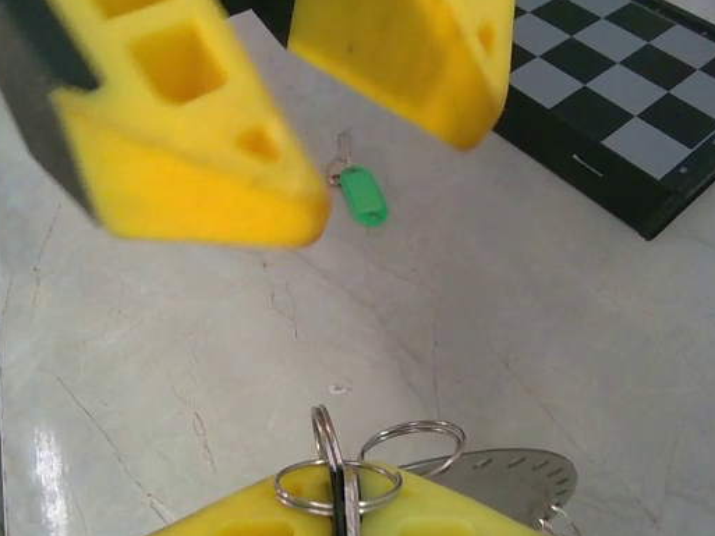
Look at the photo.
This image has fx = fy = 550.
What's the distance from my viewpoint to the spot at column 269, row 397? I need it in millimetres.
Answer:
Its depth is about 275 millimetres.
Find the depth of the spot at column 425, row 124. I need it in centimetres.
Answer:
I'd say 11.6 centimetres.
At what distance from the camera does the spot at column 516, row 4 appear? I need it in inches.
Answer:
It's 16.9 inches away.
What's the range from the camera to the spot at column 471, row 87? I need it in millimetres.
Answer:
Depth: 102 millimetres.
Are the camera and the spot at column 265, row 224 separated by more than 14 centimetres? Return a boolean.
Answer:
False
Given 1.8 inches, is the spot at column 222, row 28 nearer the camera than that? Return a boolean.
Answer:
False
